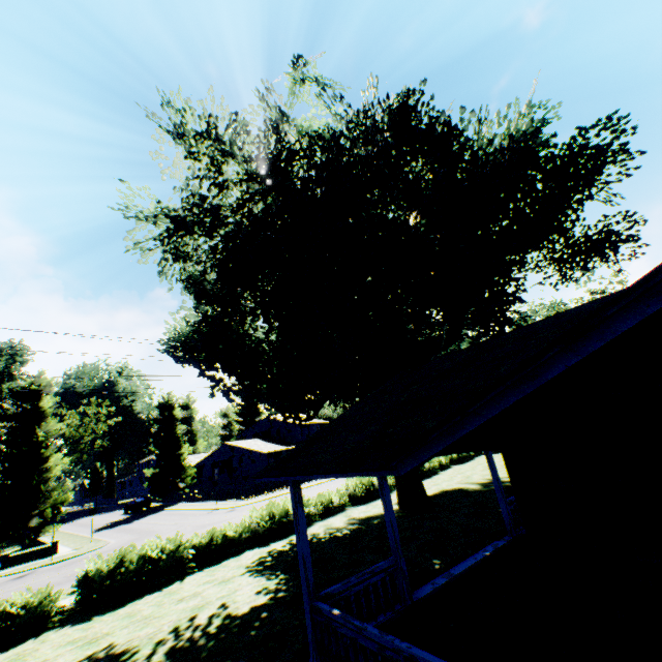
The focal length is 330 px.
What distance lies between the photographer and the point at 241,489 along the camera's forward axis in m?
35.1

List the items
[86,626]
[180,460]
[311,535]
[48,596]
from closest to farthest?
[86,626] < [48,596] < [311,535] < [180,460]

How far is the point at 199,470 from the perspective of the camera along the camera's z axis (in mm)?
65000

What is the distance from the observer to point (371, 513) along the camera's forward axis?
59.5 ft

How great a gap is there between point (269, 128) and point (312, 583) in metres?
18.9

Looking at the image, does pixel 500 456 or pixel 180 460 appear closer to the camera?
pixel 500 456

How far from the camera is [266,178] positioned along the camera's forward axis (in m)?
16.1

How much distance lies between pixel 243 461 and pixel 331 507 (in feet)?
95.1

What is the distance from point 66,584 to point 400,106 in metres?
27.8

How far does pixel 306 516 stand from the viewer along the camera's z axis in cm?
1889

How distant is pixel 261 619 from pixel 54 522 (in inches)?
840

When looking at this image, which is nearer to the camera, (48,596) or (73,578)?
(48,596)

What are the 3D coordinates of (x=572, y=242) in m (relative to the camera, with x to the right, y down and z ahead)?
(12.45, -4.56, 17.06)

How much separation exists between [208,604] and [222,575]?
2567mm

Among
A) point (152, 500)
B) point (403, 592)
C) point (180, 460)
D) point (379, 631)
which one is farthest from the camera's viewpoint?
point (152, 500)

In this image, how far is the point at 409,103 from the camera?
59.4ft

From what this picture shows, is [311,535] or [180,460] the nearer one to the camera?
[311,535]

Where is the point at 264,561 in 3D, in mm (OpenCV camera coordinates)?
(-2704, 9327, 13414)

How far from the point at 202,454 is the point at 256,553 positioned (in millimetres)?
61765

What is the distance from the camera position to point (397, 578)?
7848 millimetres

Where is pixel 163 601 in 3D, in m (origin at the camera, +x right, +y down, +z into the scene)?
(-5.62, 9.10, 11.14)

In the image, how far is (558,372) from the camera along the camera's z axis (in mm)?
2711

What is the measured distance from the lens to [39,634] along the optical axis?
10.3 metres
